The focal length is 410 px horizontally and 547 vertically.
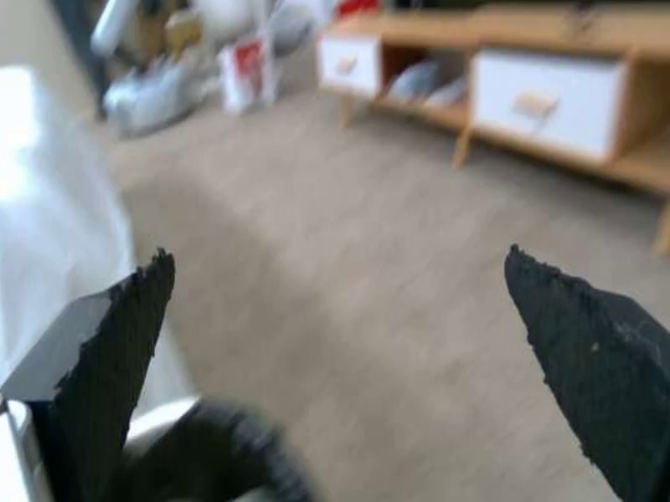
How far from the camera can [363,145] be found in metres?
1.937

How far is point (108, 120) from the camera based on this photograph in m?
2.851

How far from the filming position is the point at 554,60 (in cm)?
118.3

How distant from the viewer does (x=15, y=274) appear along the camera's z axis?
1.559 ft

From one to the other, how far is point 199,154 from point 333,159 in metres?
0.816

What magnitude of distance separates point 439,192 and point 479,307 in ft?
1.779

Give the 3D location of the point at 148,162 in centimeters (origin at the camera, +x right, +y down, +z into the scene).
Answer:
(-105.3, -37.6, 225.2)

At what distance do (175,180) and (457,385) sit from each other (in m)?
1.594

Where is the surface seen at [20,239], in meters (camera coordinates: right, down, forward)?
(-0.398, -0.011, 0.491)

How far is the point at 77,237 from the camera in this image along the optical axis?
0.562m

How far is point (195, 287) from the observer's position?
1.275 metres

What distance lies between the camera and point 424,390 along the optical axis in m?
0.875

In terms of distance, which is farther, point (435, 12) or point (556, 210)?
point (435, 12)

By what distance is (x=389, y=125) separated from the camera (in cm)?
207.3

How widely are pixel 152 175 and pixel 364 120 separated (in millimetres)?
1140

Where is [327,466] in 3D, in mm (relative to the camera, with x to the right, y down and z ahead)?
(-13, 309, 766)

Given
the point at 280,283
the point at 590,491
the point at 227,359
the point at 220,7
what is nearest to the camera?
the point at 590,491

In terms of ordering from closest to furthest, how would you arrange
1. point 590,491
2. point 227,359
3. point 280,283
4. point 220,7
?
1. point 590,491
2. point 227,359
3. point 280,283
4. point 220,7

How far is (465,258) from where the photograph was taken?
3.922ft

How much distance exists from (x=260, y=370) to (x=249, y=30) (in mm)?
2263

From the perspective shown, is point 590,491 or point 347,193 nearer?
point 590,491

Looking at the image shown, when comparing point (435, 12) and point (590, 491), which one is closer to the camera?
point (590, 491)

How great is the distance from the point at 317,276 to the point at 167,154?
1.487 m
